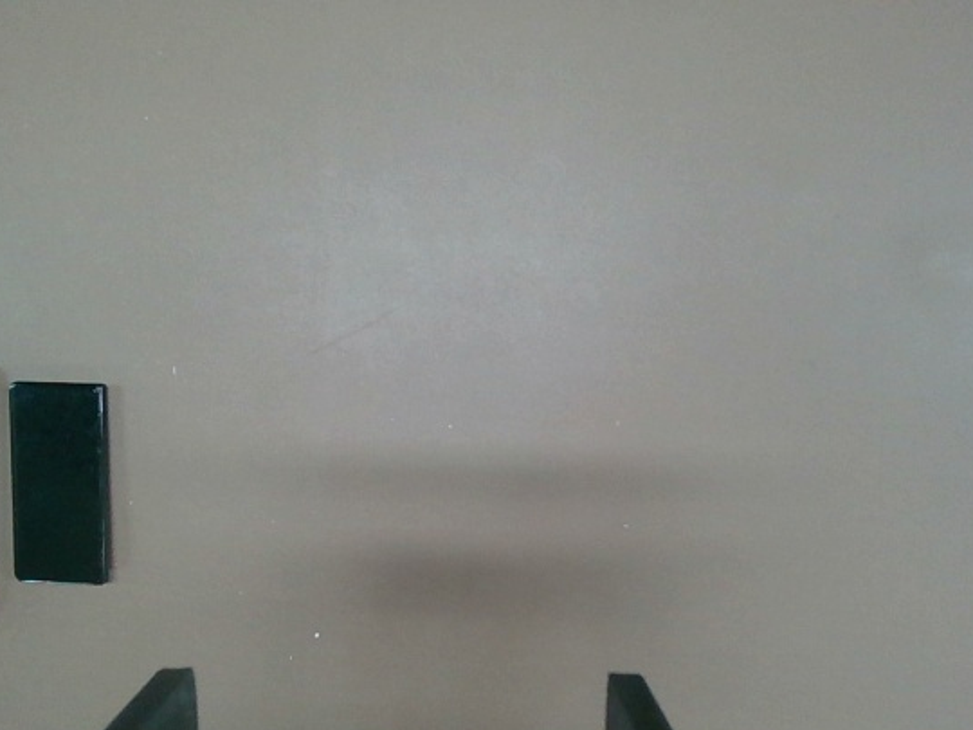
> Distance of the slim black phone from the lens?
Approx. 53.2 cm
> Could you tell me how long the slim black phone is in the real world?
Approx. 15.5 cm
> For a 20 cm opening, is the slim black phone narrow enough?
Yes
